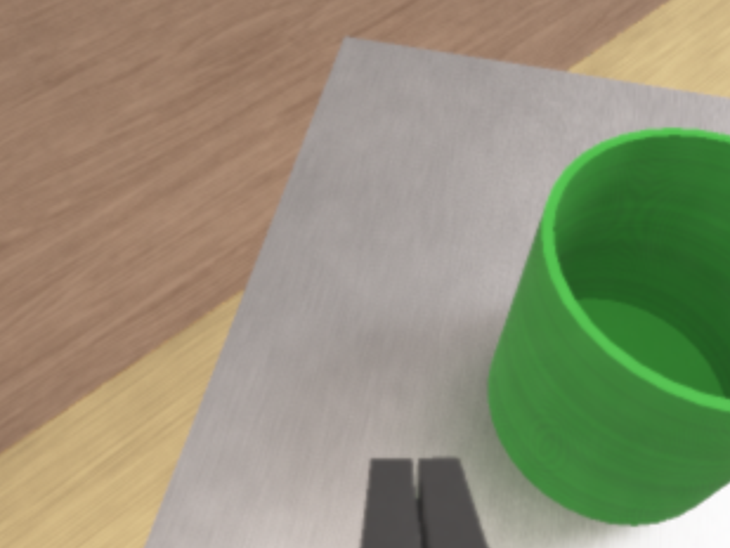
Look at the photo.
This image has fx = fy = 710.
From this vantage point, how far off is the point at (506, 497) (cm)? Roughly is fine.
25 centimetres.
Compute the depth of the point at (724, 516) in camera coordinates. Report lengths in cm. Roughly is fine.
24 centimetres.
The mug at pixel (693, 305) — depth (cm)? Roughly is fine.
26 centimetres.
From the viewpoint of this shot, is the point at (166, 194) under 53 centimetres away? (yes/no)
No.
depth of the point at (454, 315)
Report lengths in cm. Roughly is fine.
29 centimetres.
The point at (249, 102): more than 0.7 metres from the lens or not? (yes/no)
Yes.
